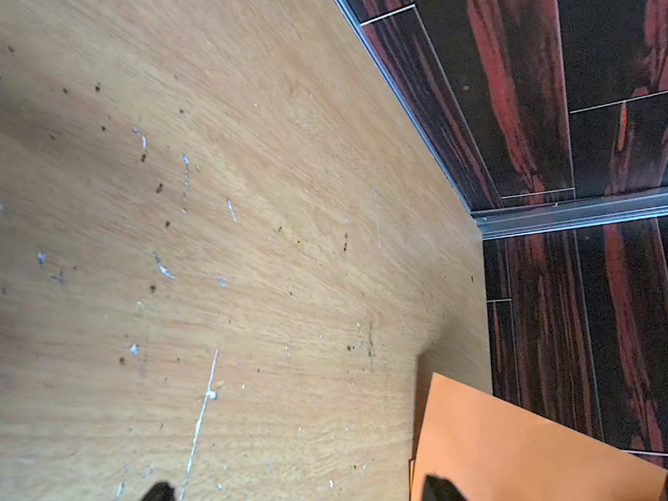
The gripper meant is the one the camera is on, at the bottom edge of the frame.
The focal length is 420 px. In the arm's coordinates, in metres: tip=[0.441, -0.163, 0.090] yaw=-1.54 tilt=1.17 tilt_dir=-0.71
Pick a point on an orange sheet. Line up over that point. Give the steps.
Orange sheet: at (566, 498)
Where the gripper would land: (88, 468)
Error right in the image ≈ 0.302 m
Error up in the image ≈ -0.048 m
Image right, in the arm's axes = (cos(yaw), sin(yaw)) = (cos(-1.54), sin(-1.54)) = (0.031, -1.000)
Image up, in the arm's axes = (-sin(yaw), cos(yaw)) = (1.000, 0.031)
Move = error right * image right + error up * image up = 0.302 * (0.031, -1.000) + (-0.048) * (1.000, 0.031) = (-0.039, -0.303) m
Goal = tip + move = (0.441, -0.163) + (-0.039, -0.303) = (0.402, -0.466) m
Distance to move = sqrt((-0.039)^2 + (-0.303)^2) = 0.305 m
Lined up before moving (within 0.02 m)? 0.305 >= 0.02, so no
